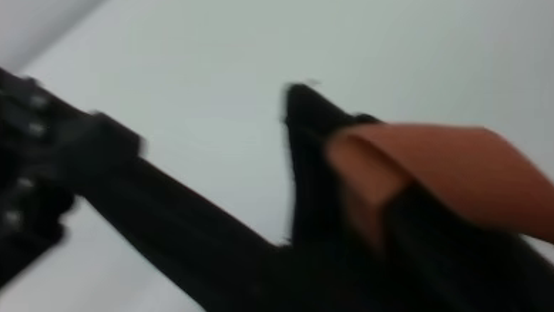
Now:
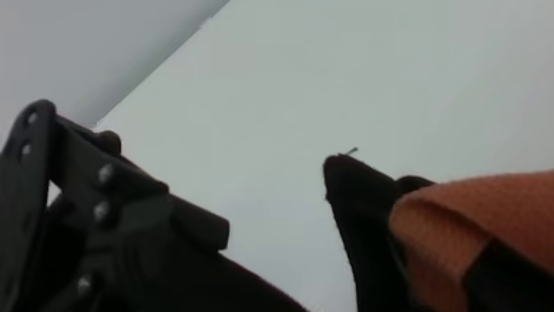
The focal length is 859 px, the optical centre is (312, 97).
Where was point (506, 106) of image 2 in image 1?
[378, 86]
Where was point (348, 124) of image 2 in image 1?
[235, 102]
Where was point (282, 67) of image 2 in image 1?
[175, 48]
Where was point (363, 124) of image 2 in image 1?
[250, 102]
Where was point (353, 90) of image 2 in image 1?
[241, 70]
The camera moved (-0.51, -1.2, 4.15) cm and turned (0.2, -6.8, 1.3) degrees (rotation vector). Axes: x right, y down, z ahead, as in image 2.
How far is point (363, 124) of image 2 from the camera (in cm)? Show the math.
In image 1: (250, 102)
Lens distortion: small
Without the rotation = (250, 102) rotated by (-0.2, 6.8, -1.3) degrees = (352, 105)
Disparity in y = 105 − 124 = -19 px
Pixels from centre = 105 − 97 = 8 px
Depth = (focal length × move down − pixels from centre × move ahead) ÷ disparity = (859 × (-1.2) − 8 × 4.15) ÷ (-19) = (-1030.8 − 33.2) ÷ (-19) = -1064 ÷ (-19) = 56.0 cm
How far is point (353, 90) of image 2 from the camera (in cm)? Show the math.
In image 1: (241, 70)
Lens distortion: small
Without the rotation = (241, 70) rotated by (-0.2, 6.8, -1.3) degrees = (343, 74)
Disparity in y = 74 − 90 = -16 px
Pixels from centre = 74 − 97 = -23 px
Depth = (focal length × move down − pixels from centre × move ahead) ÷ disparity = (859 × (-1.2) − (-23) × 4.15) ÷ (-16) = (-1030.8 − (-95.45)) ÷ (-16) = -935.35 ÷ (-16) = 58.5 cm
